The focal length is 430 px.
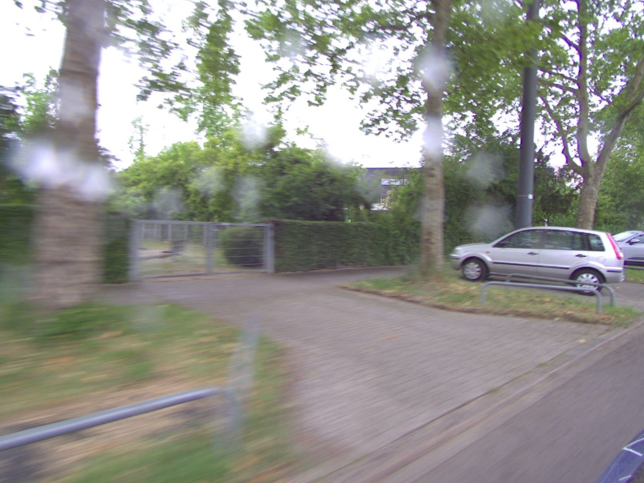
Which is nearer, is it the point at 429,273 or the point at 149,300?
the point at 149,300

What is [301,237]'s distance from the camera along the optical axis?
39.2 feet

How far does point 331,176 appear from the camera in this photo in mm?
17072

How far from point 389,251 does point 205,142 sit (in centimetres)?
1000

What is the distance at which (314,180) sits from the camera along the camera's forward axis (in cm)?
1618

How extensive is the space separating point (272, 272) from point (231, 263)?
204 centimetres

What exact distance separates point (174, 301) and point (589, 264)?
948 centimetres

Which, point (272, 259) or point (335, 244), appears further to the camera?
point (335, 244)

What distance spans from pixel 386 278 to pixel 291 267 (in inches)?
114

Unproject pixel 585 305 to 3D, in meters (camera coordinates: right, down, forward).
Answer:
(4.74, 1.11, 8.28)

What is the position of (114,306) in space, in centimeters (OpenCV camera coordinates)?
(-305, 92, 618)

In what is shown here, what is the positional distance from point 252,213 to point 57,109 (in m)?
8.59

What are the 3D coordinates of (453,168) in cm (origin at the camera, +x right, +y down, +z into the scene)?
(503, -272, 1718)

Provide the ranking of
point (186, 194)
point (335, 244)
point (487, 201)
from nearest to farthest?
1. point (335, 244)
2. point (487, 201)
3. point (186, 194)

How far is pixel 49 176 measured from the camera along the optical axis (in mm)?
4510

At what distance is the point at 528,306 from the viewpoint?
26.0 feet

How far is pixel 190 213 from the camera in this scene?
26.2 meters

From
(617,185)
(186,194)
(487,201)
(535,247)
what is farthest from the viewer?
(617,185)

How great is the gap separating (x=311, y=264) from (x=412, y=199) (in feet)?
18.9

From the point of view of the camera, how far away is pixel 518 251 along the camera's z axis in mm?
11373

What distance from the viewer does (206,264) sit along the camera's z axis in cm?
1225

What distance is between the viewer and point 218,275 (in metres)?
10.4

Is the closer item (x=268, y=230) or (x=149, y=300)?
(x=149, y=300)
